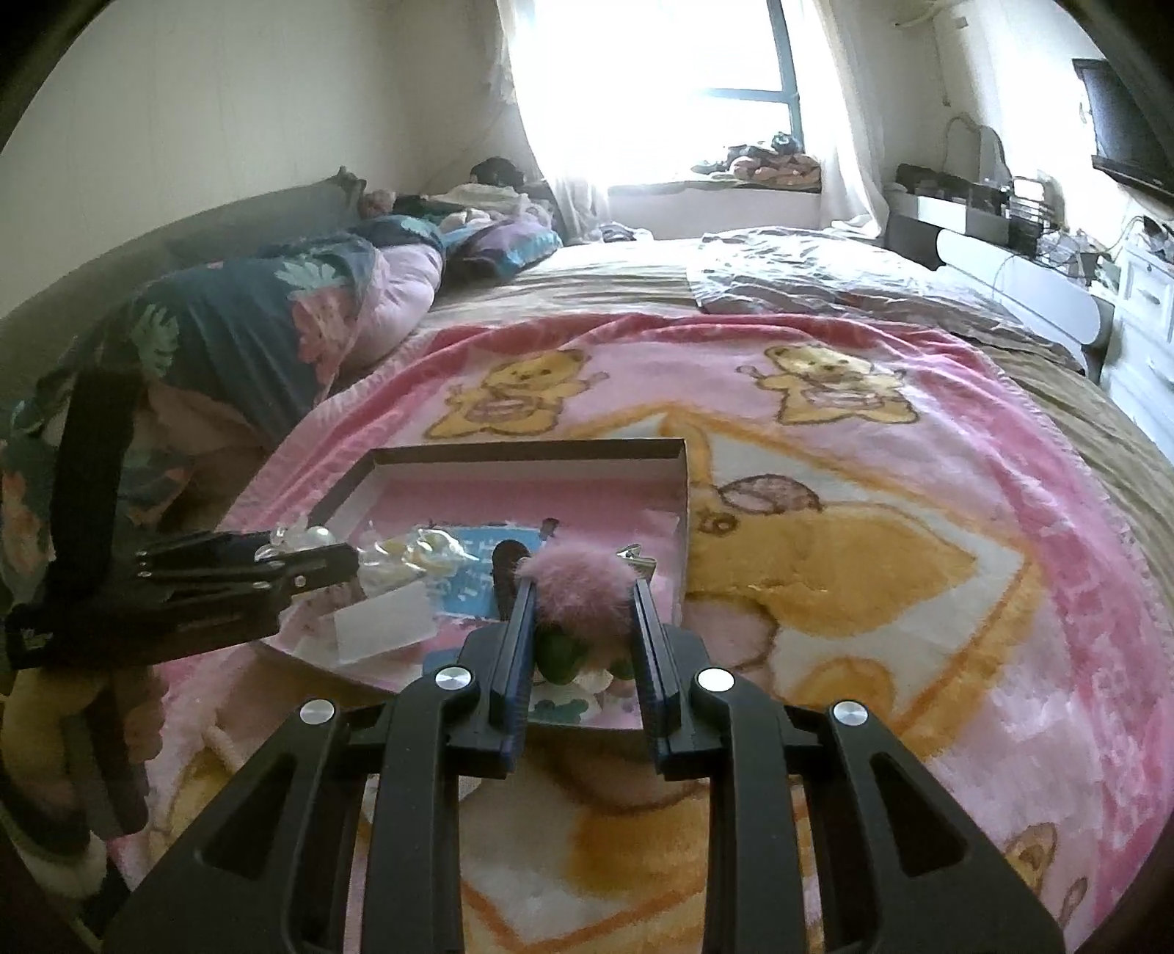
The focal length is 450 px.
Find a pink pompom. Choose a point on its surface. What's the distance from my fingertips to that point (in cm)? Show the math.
Where the fingertips would meet: at (586, 606), depth ≈ 12.9 cm
Pink pompom: at (585, 584), depth ≈ 12.3 cm
Ahead = object depth - fingertip depth = 12.3 - 12.9 = -0.6 cm
Right of the fingertips ≈ 0.0 cm
Down from the fingertips ≈ -0.8 cm
Total distance = sqrt(ahead^2 + right^2 + down^2) = sqrt((-0.6)^2 + 0.0^2 + (-0.8)^2) = 1.0 cm
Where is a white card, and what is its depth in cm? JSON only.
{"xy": [393, 621], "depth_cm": 25.2}
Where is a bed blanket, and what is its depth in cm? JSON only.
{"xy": [902, 541], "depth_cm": 25.8}
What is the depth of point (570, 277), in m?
1.077
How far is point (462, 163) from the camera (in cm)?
222.7
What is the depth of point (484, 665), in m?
0.086
